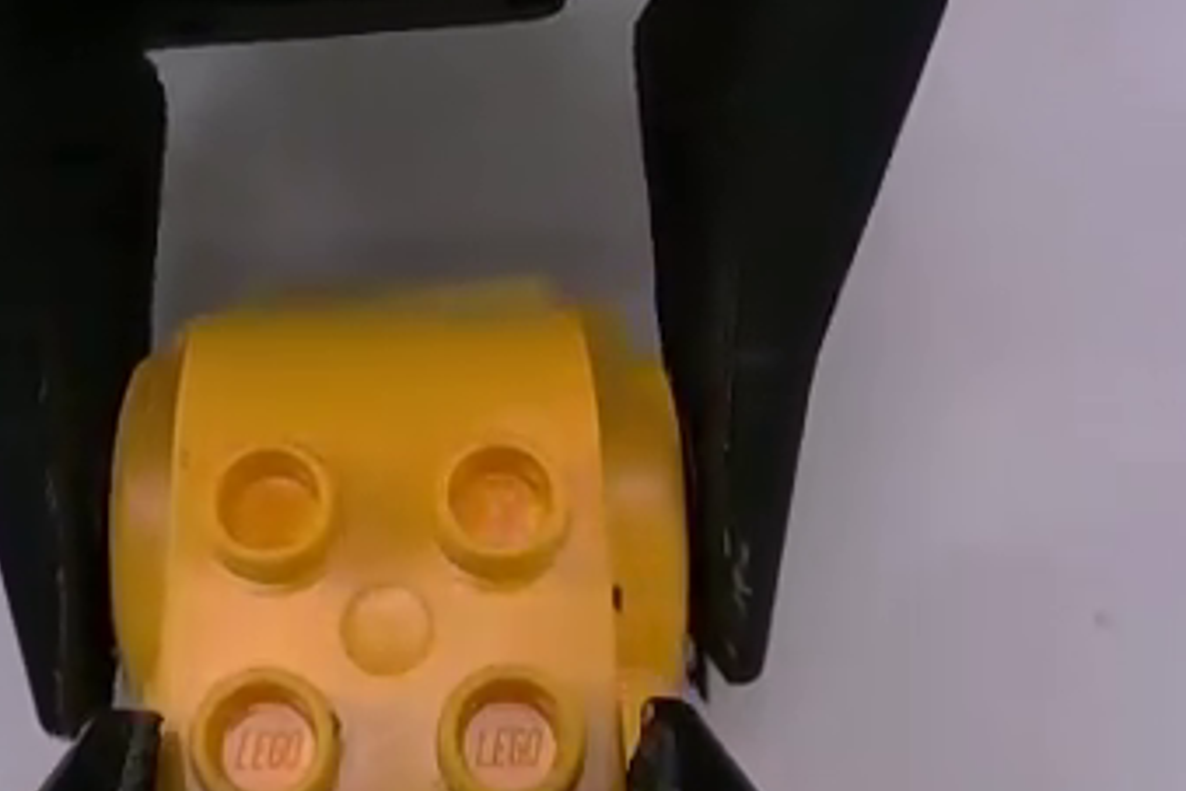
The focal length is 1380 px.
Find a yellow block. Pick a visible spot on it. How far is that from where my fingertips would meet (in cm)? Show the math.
Where the fingertips would meet: pixel (402, 789), depth ≈ 9.5 cm
Yellow block: pixel (400, 516), depth ≈ 9.8 cm
Ahead = object depth − fingertip depth = 9.8 − 9.5 = 0.3 cm
Right of the fingertips ≈ 0.0 cm
Down from the fingertips ≈ -1.8 cm
Total distance = √(ahead² + right² + down²) = √(0.3² + 0.0² + (-1.8)²) = 1.8 cm
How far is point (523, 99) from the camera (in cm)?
18.7
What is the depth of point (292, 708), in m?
0.092
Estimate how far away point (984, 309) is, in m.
0.169
